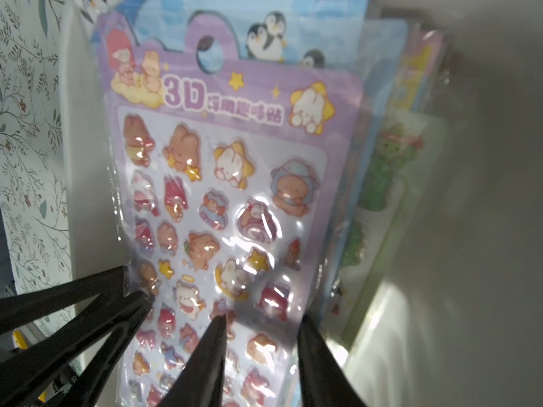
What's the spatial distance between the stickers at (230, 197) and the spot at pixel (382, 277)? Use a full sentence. From the stickers at (230, 197) to the spot at pixel (382, 277) it is 0.082 meters.
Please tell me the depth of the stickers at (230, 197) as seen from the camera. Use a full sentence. The distance between the camera and the stickers at (230, 197) comes out to 0.087 meters.
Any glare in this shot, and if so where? yes, on the shiny plastic stickers
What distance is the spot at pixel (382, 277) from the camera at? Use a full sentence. The camera is separated from the spot at pixel (382, 277) by 0.112 meters.
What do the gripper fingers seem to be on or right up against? the front puffy sticker sheet
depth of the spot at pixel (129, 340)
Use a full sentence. The z-distance from the camera to the spot at pixel (129, 340) is 0.117 meters.
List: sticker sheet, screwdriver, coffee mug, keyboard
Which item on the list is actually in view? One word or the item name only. sticker sheet
